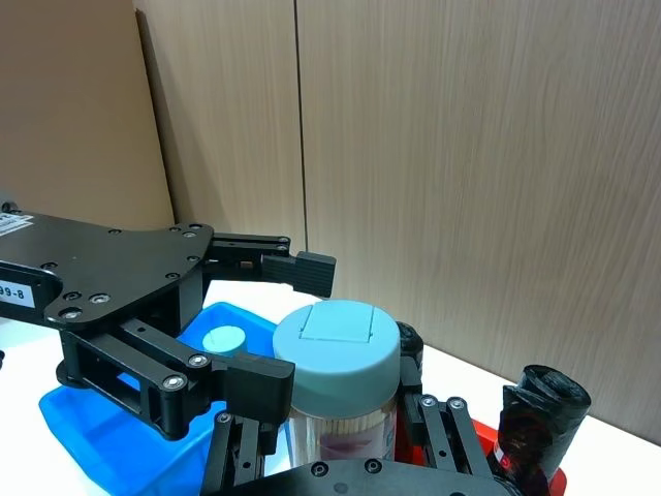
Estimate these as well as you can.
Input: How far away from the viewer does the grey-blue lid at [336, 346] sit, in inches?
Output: about 5.3 inches
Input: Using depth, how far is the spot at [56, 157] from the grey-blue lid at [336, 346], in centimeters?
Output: about 79.1 centimeters
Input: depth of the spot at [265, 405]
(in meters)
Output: about 0.128 meters
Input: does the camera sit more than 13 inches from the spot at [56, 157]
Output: yep
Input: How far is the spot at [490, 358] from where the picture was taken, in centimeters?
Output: about 53.5 centimeters
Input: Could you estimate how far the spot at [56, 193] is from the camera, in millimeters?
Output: about 737 millimeters
